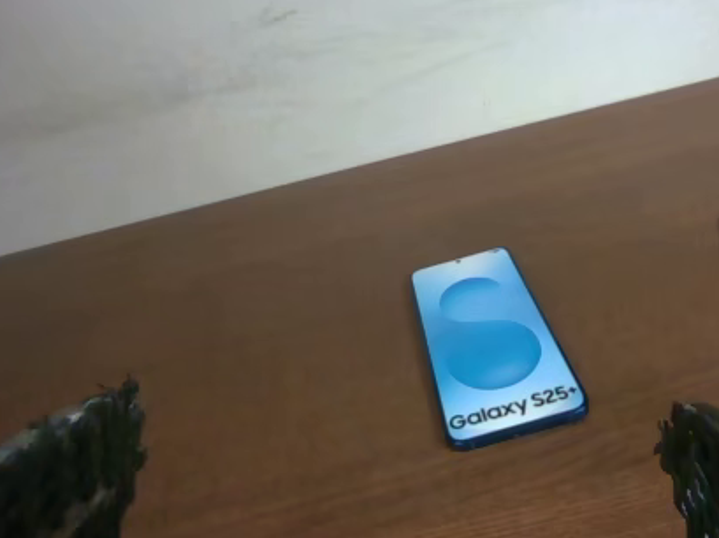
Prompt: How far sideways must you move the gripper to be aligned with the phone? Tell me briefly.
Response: About 5.3cm right, I think.

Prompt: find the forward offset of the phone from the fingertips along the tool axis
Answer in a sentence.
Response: I'd say 17.5cm.

